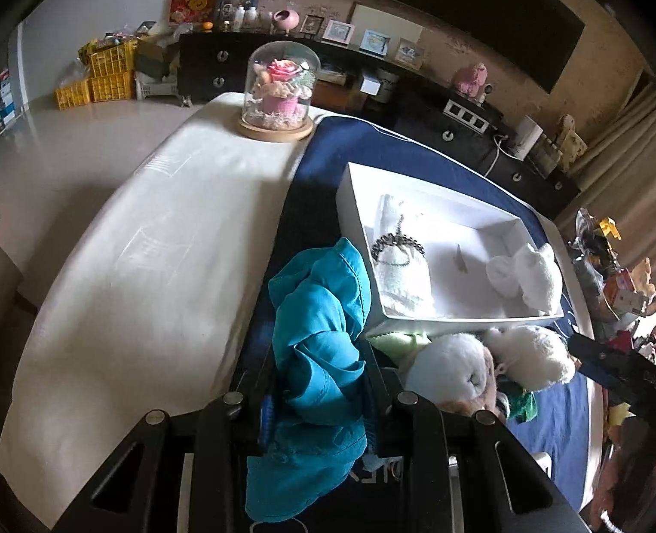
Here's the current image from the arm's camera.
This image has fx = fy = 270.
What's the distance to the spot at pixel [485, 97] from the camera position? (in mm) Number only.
1072
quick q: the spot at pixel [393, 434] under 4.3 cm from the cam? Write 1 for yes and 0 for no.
0
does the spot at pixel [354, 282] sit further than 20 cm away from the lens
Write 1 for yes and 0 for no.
0
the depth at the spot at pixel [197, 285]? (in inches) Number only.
7.8
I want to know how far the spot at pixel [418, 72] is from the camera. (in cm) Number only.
92.0
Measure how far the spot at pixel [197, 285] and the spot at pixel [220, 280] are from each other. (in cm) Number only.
2.0
